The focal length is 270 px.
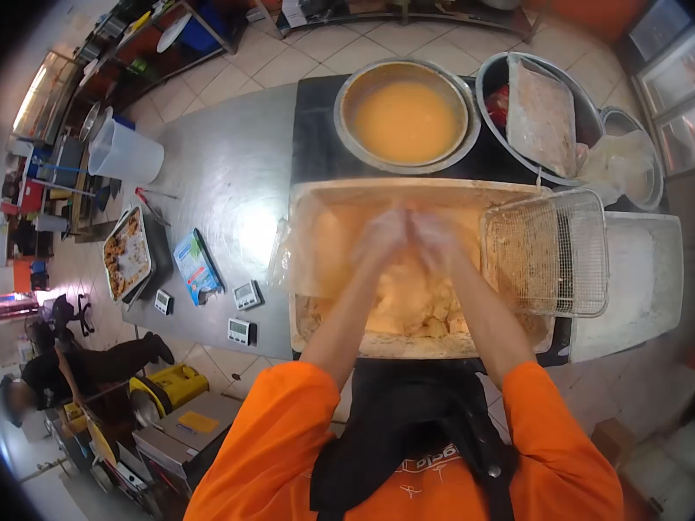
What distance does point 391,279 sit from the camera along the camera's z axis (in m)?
0.544

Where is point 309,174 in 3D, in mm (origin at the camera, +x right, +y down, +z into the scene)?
(-101, -223, 665)

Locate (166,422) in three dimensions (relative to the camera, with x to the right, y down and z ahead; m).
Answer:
(-0.967, 0.820, 0.956)

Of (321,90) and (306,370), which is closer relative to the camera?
(306,370)

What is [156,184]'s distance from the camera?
76.2 centimetres

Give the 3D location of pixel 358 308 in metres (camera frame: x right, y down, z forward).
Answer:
(0.017, 0.075, 0.411)

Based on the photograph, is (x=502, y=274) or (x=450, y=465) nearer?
(x=450, y=465)

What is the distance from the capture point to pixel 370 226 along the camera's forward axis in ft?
1.582

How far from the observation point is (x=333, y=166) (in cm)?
65.1

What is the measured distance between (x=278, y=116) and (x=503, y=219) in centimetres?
66.1

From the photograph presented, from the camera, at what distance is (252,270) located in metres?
0.693

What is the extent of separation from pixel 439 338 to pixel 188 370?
6.281ft

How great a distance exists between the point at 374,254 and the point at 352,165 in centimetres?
31.0

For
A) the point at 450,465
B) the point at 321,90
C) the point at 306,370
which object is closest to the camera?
the point at 450,465

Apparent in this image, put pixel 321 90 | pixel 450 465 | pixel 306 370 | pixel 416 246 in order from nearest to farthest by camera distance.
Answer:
pixel 450 465
pixel 306 370
pixel 416 246
pixel 321 90

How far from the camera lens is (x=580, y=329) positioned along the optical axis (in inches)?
19.01

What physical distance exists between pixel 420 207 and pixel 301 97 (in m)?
0.471

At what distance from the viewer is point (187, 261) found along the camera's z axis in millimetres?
694

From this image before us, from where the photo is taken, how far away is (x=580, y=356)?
0.399 meters

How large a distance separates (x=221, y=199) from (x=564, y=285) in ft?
2.887

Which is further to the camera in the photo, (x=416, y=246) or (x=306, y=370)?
(x=416, y=246)

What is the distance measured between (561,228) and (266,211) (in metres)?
0.704

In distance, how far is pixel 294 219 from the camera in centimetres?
50.4
